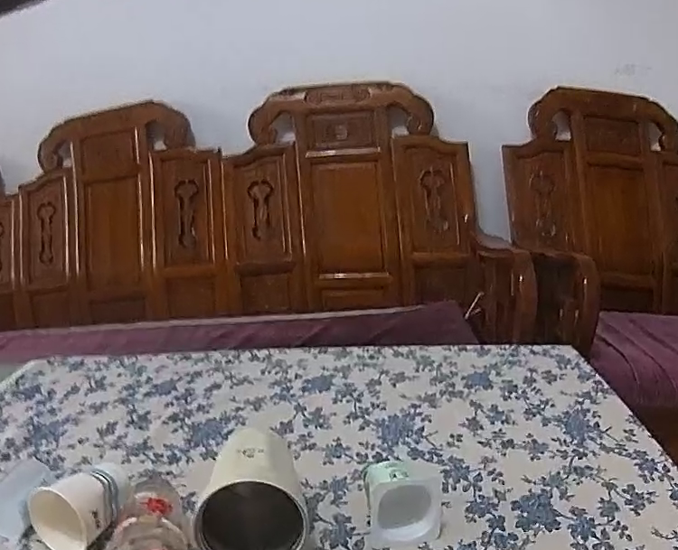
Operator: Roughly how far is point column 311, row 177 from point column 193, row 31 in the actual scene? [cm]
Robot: 61.2 centimetres
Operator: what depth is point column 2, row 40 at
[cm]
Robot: 161.6 centimetres
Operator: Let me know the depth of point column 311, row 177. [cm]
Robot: 158.4 centimetres
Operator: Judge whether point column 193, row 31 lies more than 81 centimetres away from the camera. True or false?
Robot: True
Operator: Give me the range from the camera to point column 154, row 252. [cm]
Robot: 162.0 centimetres
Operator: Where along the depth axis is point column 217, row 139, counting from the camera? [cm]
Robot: 164.5 centimetres
